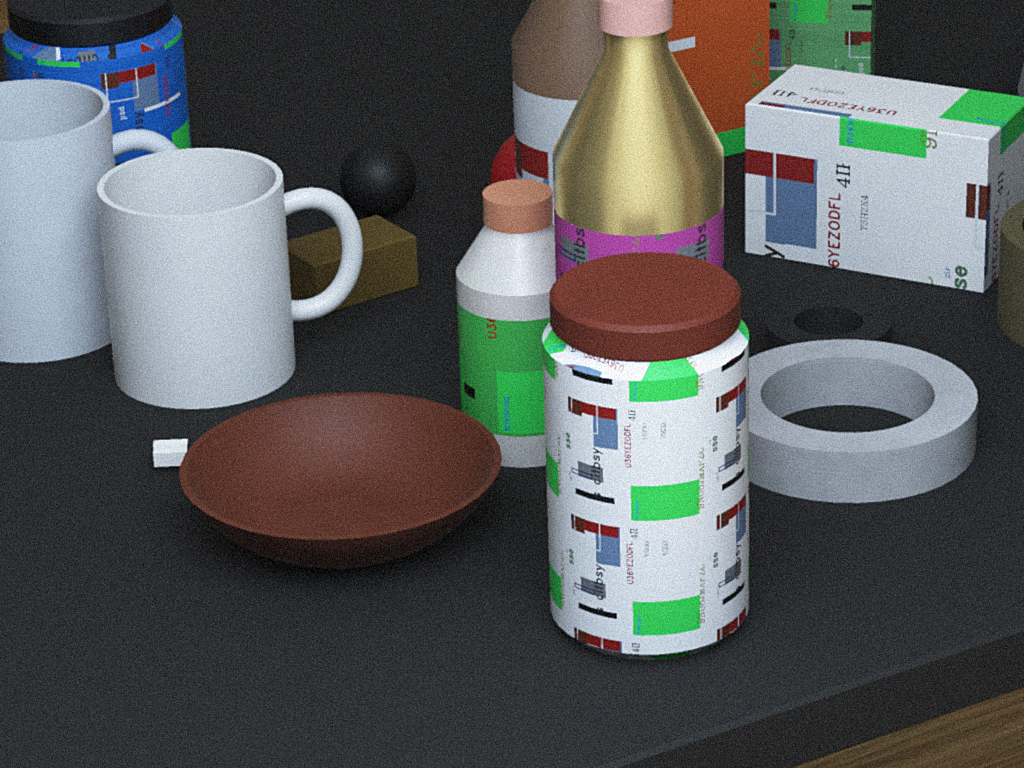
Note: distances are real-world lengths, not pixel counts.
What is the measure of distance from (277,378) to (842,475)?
0.280 metres

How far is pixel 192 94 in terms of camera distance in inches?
71.50

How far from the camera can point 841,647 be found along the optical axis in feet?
4.047

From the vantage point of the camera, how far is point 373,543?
4.147 feet

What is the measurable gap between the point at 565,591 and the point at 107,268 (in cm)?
32.3

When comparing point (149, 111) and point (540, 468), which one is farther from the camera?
point (149, 111)

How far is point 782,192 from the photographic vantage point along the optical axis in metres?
1.560

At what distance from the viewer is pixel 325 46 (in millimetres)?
1883

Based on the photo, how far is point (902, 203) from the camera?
153.1 centimetres

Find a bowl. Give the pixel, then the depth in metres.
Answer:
(341, 477), 1.365 metres

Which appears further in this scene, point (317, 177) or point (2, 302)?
point (317, 177)

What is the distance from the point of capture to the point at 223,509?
1325 millimetres

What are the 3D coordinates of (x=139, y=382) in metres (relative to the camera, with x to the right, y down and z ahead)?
(-0.171, -0.001, 1.449)

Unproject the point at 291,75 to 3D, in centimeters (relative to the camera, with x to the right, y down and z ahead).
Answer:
(-12.8, -17.9, 183.9)

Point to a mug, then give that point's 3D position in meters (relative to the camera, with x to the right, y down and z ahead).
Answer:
(55, 216), at (-0.212, -0.078, 1.467)

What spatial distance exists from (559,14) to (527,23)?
20 millimetres

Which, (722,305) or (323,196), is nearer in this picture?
(722,305)

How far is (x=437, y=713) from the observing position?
1199 mm

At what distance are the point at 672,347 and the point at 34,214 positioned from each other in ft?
1.348
